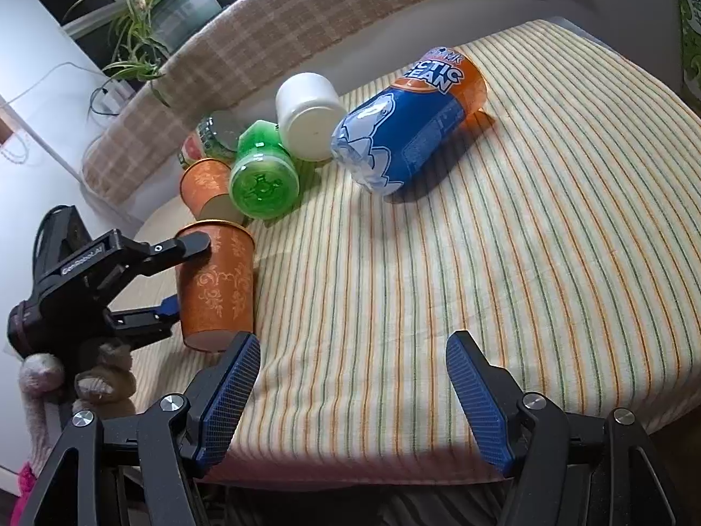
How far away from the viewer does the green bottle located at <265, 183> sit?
28.6cm
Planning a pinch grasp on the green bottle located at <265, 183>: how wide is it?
6.0cm
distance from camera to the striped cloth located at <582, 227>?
15.4cm
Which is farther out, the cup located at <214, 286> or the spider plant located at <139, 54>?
the spider plant
